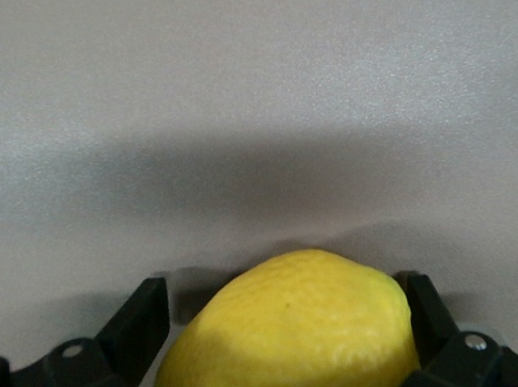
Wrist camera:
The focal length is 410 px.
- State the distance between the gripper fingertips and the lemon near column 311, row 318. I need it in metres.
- My estimate: 0.05 m.
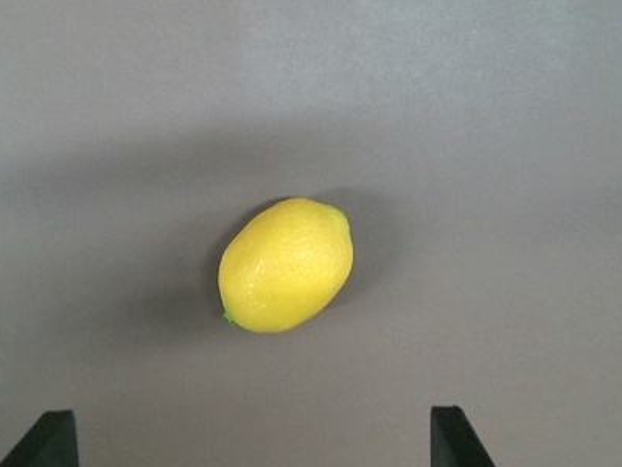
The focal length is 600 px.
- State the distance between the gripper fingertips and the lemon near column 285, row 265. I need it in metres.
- My estimate: 0.16 m.
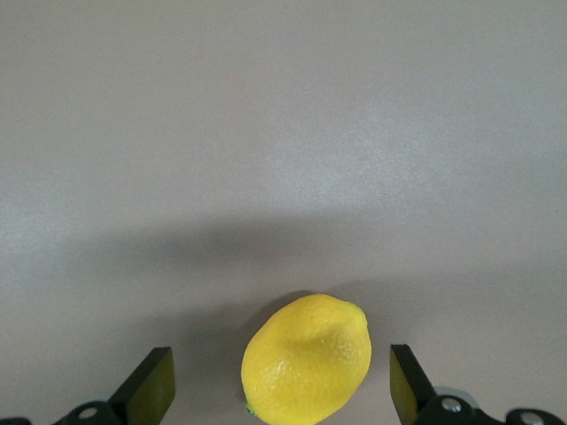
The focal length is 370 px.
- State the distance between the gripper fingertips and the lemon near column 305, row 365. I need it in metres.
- My estimate: 0.04 m.
